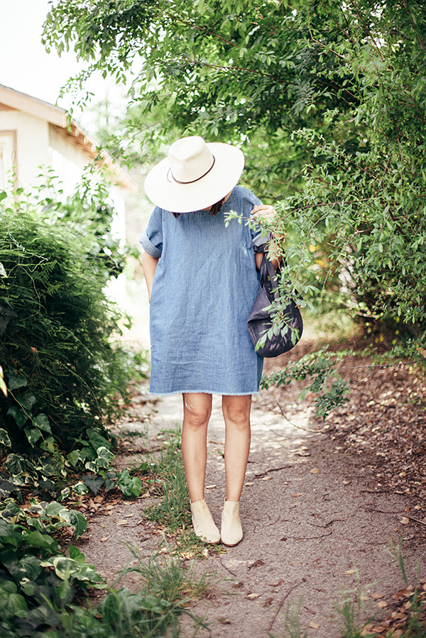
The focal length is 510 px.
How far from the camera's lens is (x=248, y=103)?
10.0 feet

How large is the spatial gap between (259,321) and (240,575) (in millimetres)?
1114

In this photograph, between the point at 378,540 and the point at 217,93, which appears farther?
the point at 217,93

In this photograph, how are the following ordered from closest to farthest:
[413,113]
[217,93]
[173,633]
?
[173,633] → [413,113] → [217,93]

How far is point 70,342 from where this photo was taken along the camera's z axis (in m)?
3.09

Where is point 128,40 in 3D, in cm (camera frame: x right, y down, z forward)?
(-49, -162, 294)

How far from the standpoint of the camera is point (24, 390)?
9.27 feet

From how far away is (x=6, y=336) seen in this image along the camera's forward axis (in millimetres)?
2705

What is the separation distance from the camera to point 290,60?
9.46 ft

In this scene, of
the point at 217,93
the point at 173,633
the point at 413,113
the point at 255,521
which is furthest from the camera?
the point at 217,93

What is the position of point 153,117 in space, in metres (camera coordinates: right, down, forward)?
(-0.46, -1.56, 3.92)

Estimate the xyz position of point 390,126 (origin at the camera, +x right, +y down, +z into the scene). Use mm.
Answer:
(769, -836, 2205)

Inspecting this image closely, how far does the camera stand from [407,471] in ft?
10.2

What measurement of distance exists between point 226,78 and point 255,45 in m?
0.32

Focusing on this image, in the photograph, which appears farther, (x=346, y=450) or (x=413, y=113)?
(x=346, y=450)

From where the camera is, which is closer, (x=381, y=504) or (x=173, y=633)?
(x=173, y=633)

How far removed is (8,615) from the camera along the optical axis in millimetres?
1628

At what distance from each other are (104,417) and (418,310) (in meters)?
2.19

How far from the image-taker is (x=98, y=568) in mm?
2203

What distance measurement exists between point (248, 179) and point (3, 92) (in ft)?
16.7

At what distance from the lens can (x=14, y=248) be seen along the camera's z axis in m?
2.72

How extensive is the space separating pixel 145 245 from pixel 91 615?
5.32 ft

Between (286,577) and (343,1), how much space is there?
2.62 m
